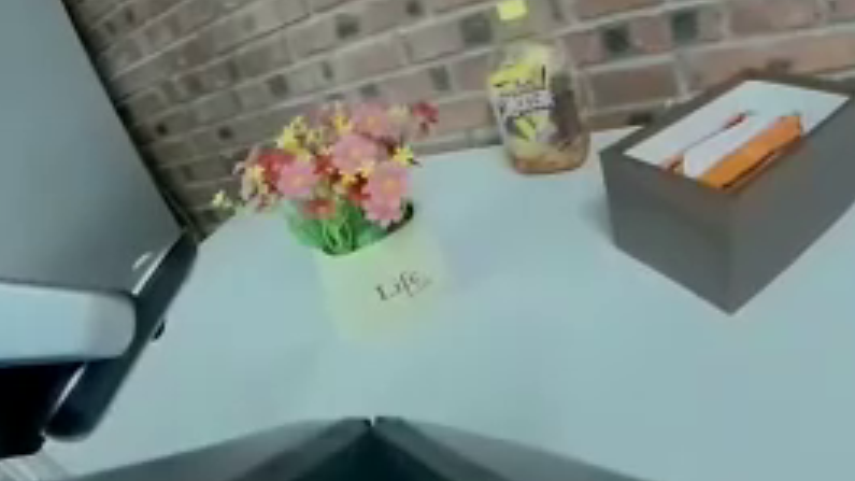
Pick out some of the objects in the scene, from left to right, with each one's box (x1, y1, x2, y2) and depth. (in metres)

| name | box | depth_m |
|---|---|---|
| yellow bottle | [487, 0, 590, 174] | 0.514 |
| orange object | [697, 113, 803, 190] | 0.319 |

